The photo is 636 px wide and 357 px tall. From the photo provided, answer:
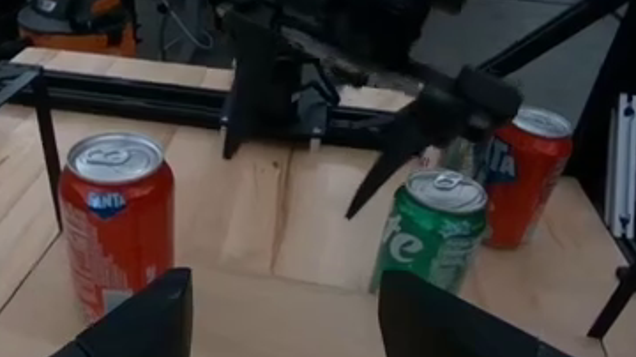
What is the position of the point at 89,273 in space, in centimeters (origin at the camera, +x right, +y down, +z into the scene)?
(-13.3, 5.5, 31.5)

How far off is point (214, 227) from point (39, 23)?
1.960 meters

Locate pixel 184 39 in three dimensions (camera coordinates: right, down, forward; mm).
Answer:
(-699, -722, 2935)

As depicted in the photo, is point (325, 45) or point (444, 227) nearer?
point (325, 45)

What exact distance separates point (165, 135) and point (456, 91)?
425mm

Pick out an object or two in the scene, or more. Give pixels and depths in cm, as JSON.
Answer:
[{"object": "green can", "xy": [431, 234], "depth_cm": 39.4}]

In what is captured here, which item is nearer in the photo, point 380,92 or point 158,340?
point 158,340

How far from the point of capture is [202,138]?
2.156ft

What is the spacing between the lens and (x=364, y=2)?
29.2 centimetres

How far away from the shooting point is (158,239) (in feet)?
1.079

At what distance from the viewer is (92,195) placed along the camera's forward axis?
11.53 inches

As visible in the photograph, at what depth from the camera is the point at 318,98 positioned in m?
0.706

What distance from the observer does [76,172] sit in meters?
0.290

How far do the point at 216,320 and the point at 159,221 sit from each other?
0.298 feet

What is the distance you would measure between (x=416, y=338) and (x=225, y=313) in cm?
31.0

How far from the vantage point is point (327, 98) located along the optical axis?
70.9cm

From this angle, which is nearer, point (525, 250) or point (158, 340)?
point (158, 340)

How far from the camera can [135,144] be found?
31.7cm
